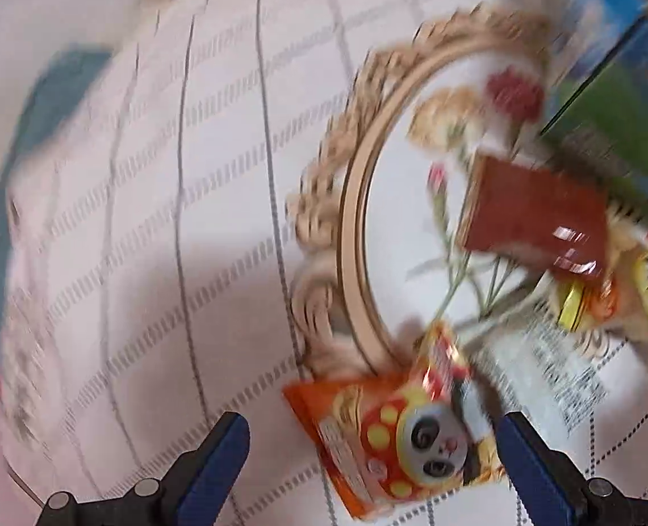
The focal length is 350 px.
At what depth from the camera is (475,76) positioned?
199mm

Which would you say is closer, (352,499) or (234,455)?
(234,455)

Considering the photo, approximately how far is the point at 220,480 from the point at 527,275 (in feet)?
0.584

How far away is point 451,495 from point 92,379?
0.231 metres

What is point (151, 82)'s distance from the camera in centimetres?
24.0

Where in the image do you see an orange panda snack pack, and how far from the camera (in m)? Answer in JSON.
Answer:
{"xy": [403, 438], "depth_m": 0.132}

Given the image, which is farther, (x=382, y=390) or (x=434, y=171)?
(x=434, y=171)

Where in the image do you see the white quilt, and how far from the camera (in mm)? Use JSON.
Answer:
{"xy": [170, 217], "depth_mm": 200}

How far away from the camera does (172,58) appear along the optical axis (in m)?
0.244

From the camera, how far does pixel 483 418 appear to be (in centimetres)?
13.5

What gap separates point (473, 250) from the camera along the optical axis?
176mm

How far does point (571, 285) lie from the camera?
158 mm

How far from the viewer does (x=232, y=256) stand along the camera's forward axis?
0.625ft

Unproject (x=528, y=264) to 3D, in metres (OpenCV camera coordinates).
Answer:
(0.110, -0.002, 0.168)

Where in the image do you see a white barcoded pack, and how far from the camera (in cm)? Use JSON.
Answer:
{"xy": [556, 364], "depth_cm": 14.3}

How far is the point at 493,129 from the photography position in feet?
0.625

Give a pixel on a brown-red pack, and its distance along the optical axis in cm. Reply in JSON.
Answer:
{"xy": [534, 217], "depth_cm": 16.8}

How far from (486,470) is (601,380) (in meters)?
0.099

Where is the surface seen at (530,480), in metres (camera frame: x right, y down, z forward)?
(0.056, 0.058, 0.069)

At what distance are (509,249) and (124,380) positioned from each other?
233mm

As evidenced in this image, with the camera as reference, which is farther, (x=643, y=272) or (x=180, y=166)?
(x=180, y=166)
